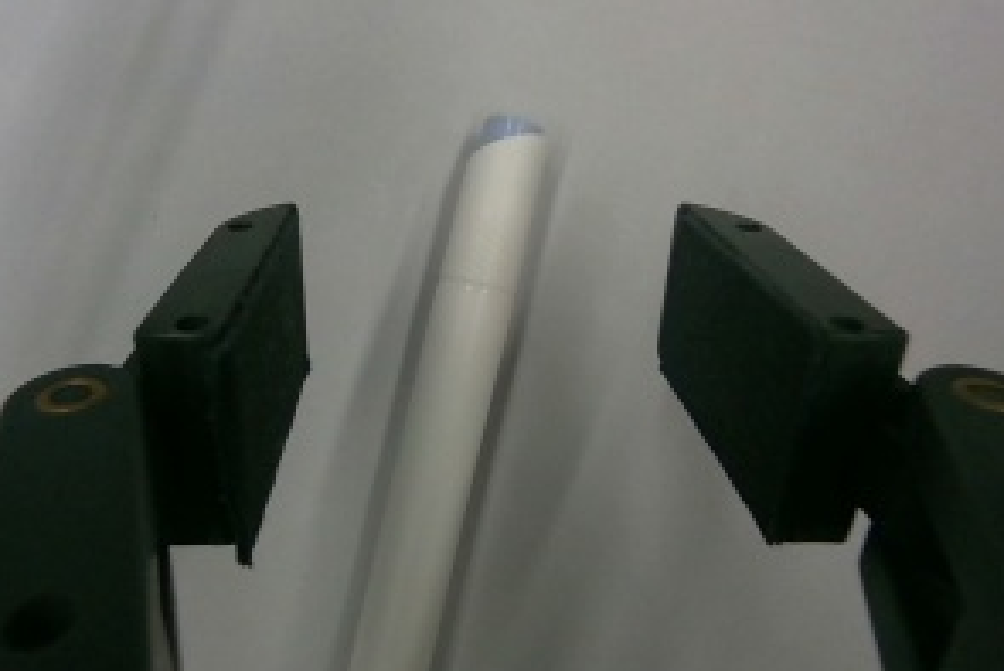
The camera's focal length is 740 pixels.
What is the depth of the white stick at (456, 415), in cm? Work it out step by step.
Physical size ≈ 1.2 cm
Opposite edges: (411, 405), (484, 422)
Apparent size = √((484 - 411)² + (422 - 405)²) = 75 px
Depth = focal length · physical size / apparent size = 740 · 1.2 / 75 = 11.8 cm
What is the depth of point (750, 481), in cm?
8.1
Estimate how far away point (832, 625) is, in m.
0.12
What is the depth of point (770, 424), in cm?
7.7
